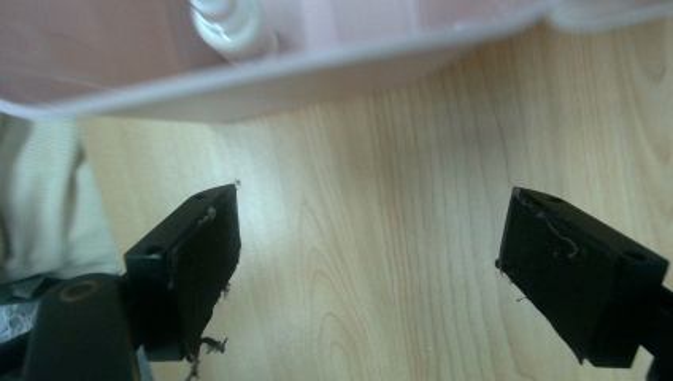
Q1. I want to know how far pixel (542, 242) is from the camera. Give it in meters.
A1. About 0.081 meters.

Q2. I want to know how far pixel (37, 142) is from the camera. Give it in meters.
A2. About 0.242 meters.

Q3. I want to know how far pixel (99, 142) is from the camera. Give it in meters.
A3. About 0.211 meters.

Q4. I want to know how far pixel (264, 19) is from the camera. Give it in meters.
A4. About 0.157 meters.

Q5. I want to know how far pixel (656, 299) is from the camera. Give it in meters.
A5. About 0.063 meters.

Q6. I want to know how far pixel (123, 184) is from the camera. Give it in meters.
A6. About 0.215 meters.

